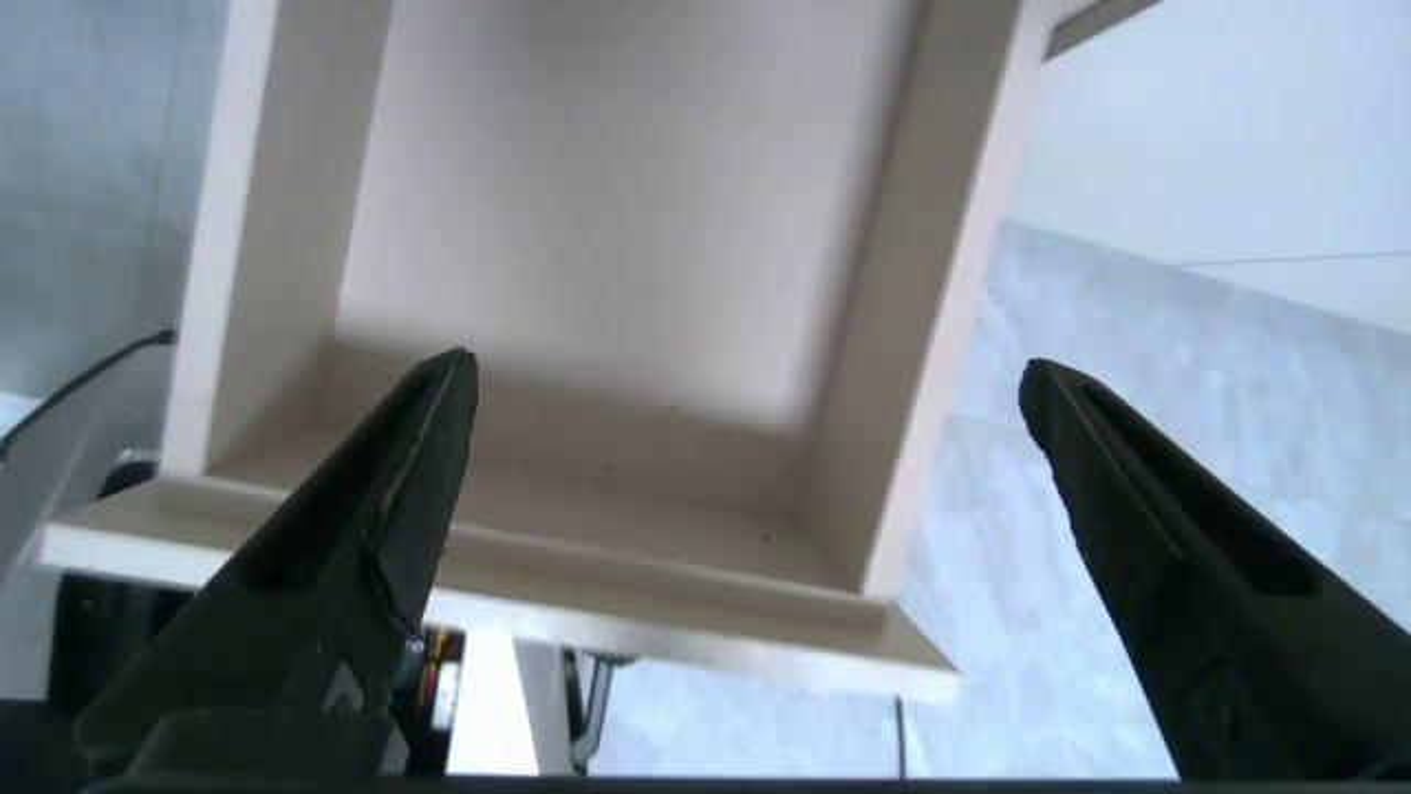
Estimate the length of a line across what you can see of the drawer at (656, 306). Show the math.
Physical size ≈ 36.3 cm
Edge pixels: (196, 241), (964, 350)
Size in the image = sqrt((964 - 196)^2 + (350 - 241)^2) = 776 px
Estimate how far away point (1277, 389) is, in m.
0.948
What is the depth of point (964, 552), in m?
0.930
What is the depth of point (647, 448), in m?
0.484
